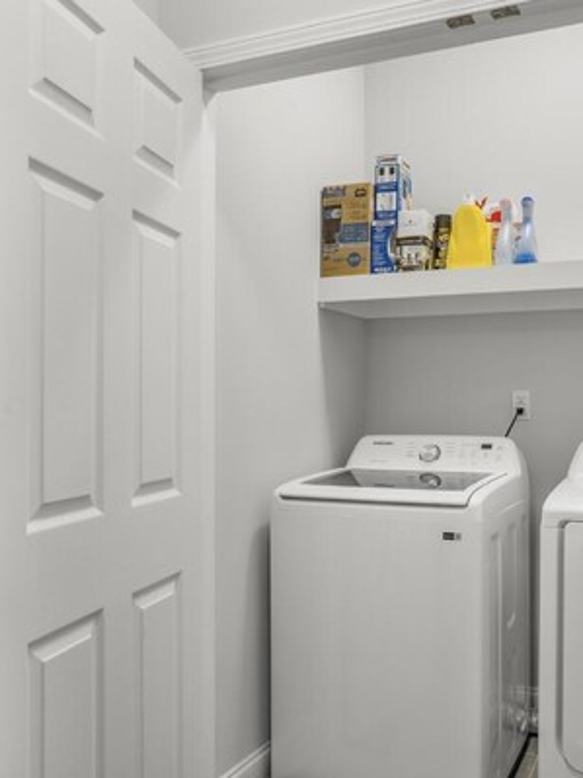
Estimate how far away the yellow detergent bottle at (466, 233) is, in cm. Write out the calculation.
Edges: (469, 199), (469, 269)
True size ≈ 22.8 cm
Size in the image = 269 − 199 = 70 px
Focal length ≈ 740 px
Depth = focal length × true size ÷ size in the image = 740 × 22.8 ÷ 70 = 241.0 cm
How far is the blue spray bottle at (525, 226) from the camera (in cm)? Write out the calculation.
Edges: (526, 195), (526, 264)
True size ≈ 21.7 cm
Size in the image = 264 − 195 = 69 px
Depth = focal length × true size ÷ size in the image = 740 × 21.7 ÷ 69 = 232.7 cm
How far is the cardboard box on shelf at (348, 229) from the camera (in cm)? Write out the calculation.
Edges: (345, 184), (346, 276)
True size ≈ 30.6 cm
Size in the image = √((346 − 345)² + (276 − 184)²) = 92 px
Depth = focal length × true size ÷ size in the image = 740 × 30.6 ÷ 92 = 246.1 cm
